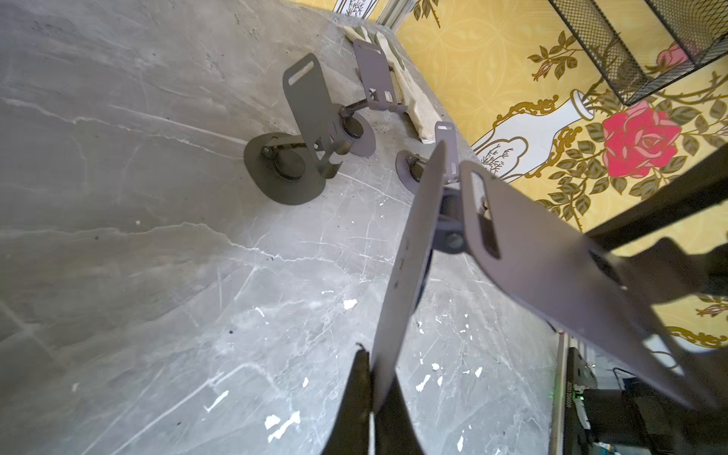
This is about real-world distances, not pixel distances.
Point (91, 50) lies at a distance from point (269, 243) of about 8.0in.
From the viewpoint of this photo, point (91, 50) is 8.1in away.
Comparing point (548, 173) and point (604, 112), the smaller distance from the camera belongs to point (604, 112).
